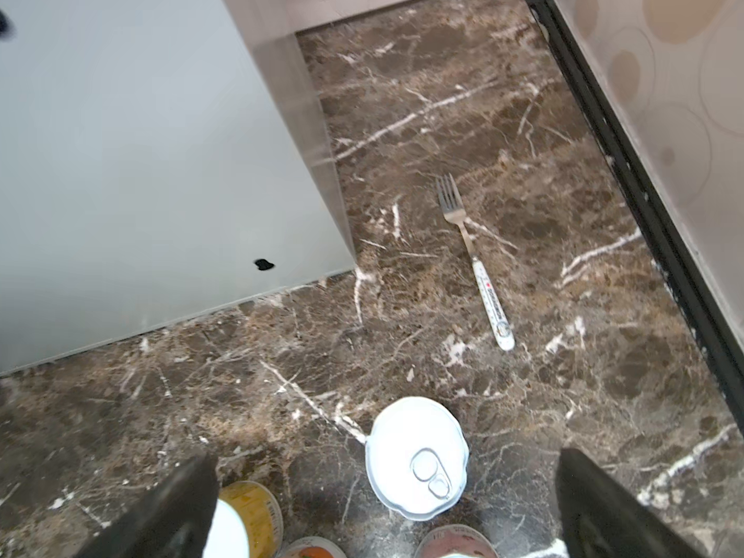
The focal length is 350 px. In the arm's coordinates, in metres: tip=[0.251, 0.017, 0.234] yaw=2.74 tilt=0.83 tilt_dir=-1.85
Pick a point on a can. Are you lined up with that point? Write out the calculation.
Can: pixel (454, 557)
Going straight down, the gripper lands at: (415, 431)
Offset right in the image ≈ 0.022 m
Offset up in the image ≈ -0.072 m
Image right, in the arm's axes = (cos(yaw), sin(yaw)) = (cos(2.74), sin(2.74)) = (-0.920, 0.391)
Image up, in the arm's axes = (-sin(yaw), cos(yaw)) = (-0.391, -0.920)
Move = offset right × image right + offset up × image up = 0.022 × (-0.920, 0.391) + (-0.072) × (-0.391, -0.920) = (0.008, 0.075) m
New position = tip + move = (0.251, 0.017) + (0.008, 0.075) = (0.259, 0.092) m
Distance to move = √(0.008² + 0.075²) = 0.075 m
Lined up (within 0.02 m)? 0.075 ≥ 0.02, so no
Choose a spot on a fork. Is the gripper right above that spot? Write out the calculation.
Fork: pixel (450, 202)
Going straight down, the gripper lands at: (415, 431)
Offset right in the image ≈ 0.042 m
Offset up in the image ≈ 0.208 m
Image right, in the arm's axes = (cos(yaw), sin(yaw)) = (cos(2.74), sin(2.74)) = (-0.920, 0.391)
Image up, in the arm's axes = (-sin(yaw), cos(yaw)) = (-0.391, -0.920)
Move = offset right × image right + offset up × image up = 0.042 × (-0.920, 0.391) + 0.208 × (-0.391, -0.920) = (-0.120, -0.175) m
New position = tip + move = (0.251, 0.017) + (-0.120, -0.175) = (0.131, -0.158) m
Distance to move = √((-0.120)² + (-0.175)²) = 0.212 m
Lined up (within 0.02 m)? 0.212 ≥ 0.02, so no
